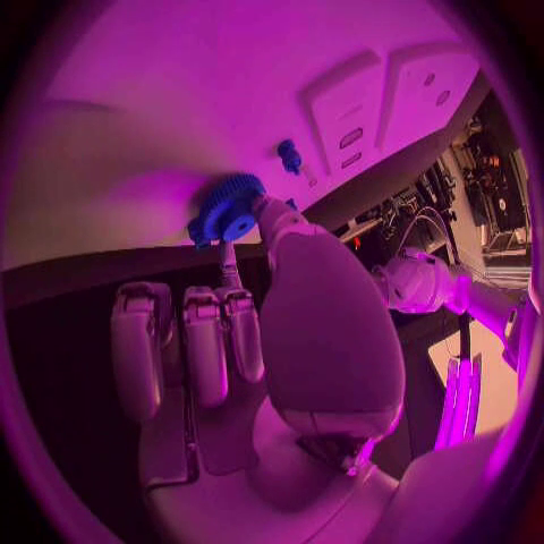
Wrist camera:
Query: Need depth of pixel (143, 168) from the camera. Reply in plain English.
Result: It's about 6.3 cm away.
Query: Distance of the gear seen at (230, 210) from the lens? Reply in plain English. Not visible? Then just say "unknown".
Result: About 12.0 cm from the camera.
